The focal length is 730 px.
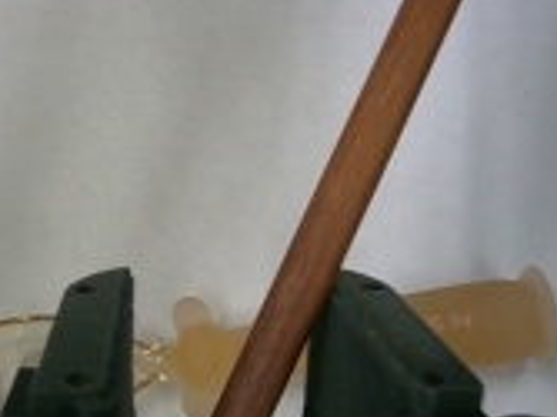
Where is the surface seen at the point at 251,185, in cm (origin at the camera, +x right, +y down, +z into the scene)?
(-0.7, -0.6, 18.3)

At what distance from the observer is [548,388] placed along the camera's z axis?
165 mm

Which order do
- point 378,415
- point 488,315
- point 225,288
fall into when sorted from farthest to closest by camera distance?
point 225,288
point 488,315
point 378,415

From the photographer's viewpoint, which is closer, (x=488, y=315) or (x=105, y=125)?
(x=488, y=315)

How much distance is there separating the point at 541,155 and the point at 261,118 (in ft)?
0.220

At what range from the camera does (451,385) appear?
2.84 inches

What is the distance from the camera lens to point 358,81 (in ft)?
0.634

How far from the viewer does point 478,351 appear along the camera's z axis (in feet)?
0.498

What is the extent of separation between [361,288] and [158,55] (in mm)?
123

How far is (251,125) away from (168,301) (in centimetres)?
5.1

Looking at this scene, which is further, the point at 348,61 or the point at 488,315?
the point at 348,61

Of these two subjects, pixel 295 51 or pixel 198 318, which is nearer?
pixel 198 318

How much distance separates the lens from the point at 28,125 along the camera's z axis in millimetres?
190

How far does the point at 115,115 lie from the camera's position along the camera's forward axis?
0.191m

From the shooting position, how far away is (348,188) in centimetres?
9.2

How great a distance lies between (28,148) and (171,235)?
0.154 feet

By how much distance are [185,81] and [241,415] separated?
12.4 cm

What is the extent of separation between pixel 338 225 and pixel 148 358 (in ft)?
0.275

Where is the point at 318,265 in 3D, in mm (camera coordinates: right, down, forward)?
(5, 7, 91)

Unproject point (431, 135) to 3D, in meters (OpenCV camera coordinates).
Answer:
(0.036, -0.017, 0.187)

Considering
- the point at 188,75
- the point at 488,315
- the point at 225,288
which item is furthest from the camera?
the point at 188,75

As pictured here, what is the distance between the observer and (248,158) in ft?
0.609

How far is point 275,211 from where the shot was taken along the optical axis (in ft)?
0.591
